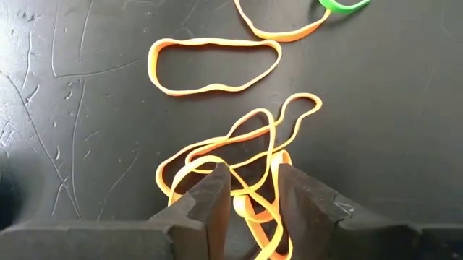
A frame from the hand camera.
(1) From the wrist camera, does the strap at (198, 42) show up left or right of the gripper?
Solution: left
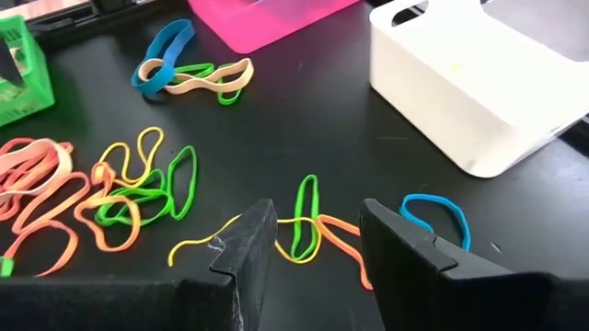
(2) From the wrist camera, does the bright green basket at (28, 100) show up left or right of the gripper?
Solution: left
